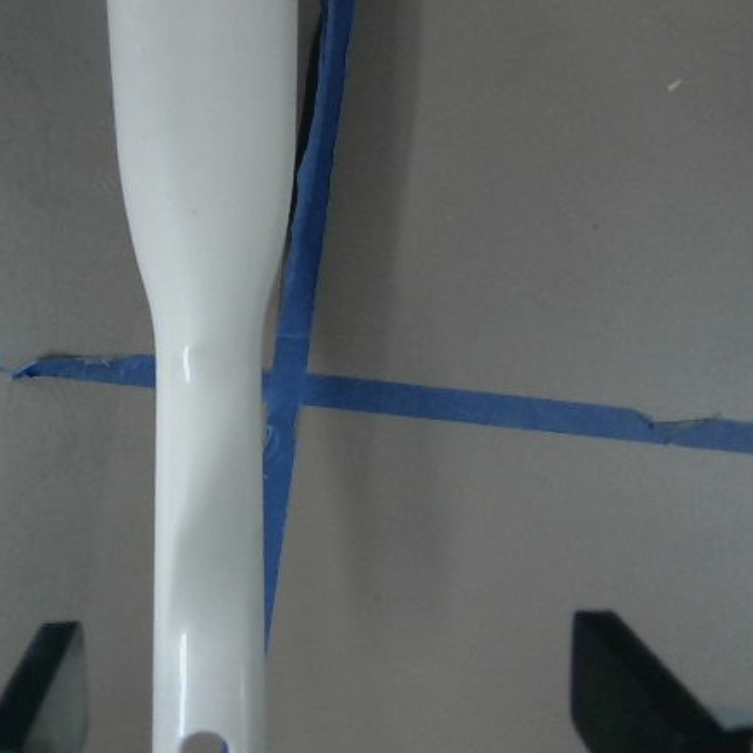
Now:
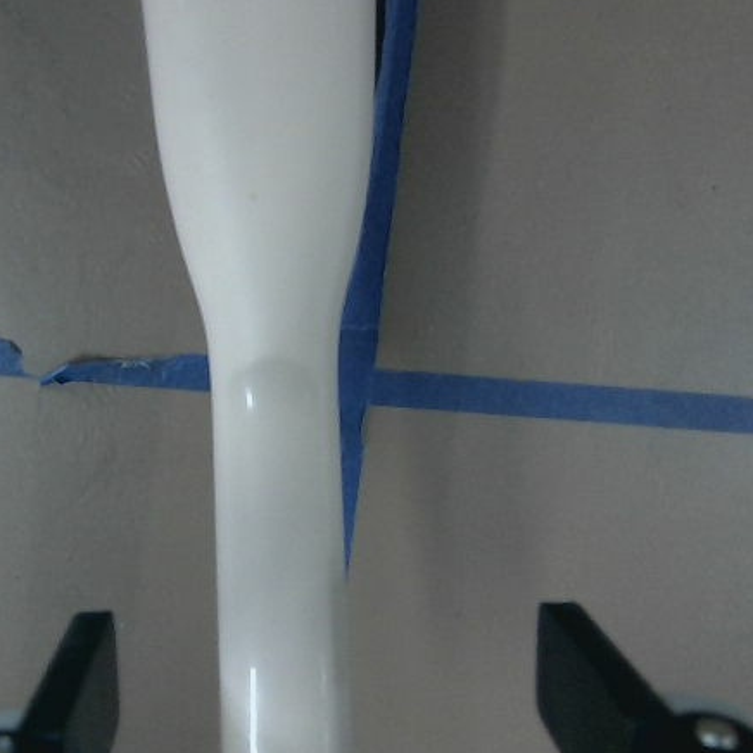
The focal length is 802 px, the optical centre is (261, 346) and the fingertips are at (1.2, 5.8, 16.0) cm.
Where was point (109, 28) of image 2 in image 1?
[86, 72]
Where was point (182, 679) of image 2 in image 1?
[129, 657]
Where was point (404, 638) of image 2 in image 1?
[330, 623]
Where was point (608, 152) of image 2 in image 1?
[506, 193]
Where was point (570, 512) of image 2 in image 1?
[477, 507]
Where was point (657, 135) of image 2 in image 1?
[547, 180]
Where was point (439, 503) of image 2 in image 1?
[361, 496]
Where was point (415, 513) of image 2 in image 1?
[340, 506]
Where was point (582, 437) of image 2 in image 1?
[486, 440]
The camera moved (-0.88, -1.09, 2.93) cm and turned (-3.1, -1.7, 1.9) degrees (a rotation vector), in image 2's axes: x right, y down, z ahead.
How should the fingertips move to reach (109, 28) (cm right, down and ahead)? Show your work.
Match in image 1: (86, 72)
Lens distortion: small, but the shift is too small to rely on once the turn is undone
Estimated depth ≈ 17.8 cm
Right of the camera = (x − centre x) × depth / focal length = (109 − 261) × 17.8 / 802 = -3.4 cm
Down from the camera = (y − centre y) × depth / focal length = (28 − 346) × 17.8 / 802 = -7.1 cm
From the fingertips = (right, down, depth) − fingertips = (-3.4, -7.1, 17.8) − (1.2, 5.8, 16.0) = (-4.6, -12.9, 1.8) cm
Between the fingers? no
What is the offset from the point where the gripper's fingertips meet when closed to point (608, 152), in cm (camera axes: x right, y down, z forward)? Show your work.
Match in image 1: (506, 193)
Lens distortion: small
Without the rotation = (506, 193) rotated by (3.1, 1.7, -1.9) degrees = (529, 137)
Disparity in x = 529 − 608 = -79 px
Pixels from centre = 529 − 261 = 268 px
Depth = (focal length × move right − pixels from centre × move ahead) / disparity = (802 × (-0.88) − 268 × 2.93) / (-79) = (-705.76 − 785.24) / (-79) = -1491 / (-79) = 18.9 cm
Right of the camera = (x − centre x) × depth / focal length = (608 − 261) × 18.9 / 802 = 8.2 cm
Down from the camera = (y − centre y) × depth / focal length = (152 − 346) × 18.9 / 802 = -4.6 cm
From the fingertips = (right, down, depth) − fingertips = (8.2, -4.6, 18.9) − (1.2, 5.8, 16.0) = (7.0, -10.4, 2.9) cm
Between the fingers? no
